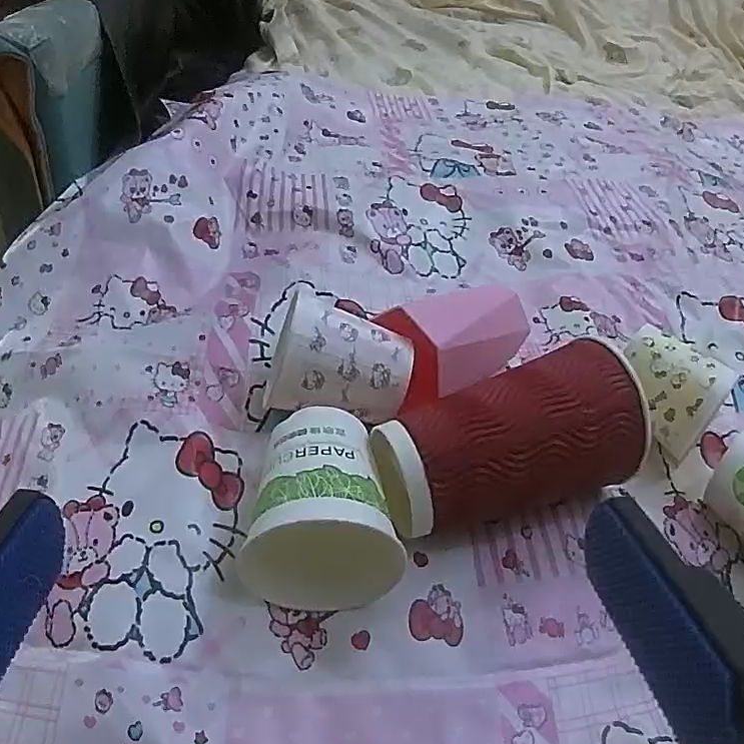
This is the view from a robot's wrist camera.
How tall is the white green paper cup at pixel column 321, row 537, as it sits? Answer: Roughly 0.061 metres
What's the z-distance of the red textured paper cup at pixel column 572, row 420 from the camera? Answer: Roughly 0.273 metres
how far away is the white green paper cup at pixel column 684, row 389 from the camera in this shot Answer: Roughly 0.310 metres
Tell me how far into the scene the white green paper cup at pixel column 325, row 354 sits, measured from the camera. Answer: Roughly 0.322 metres
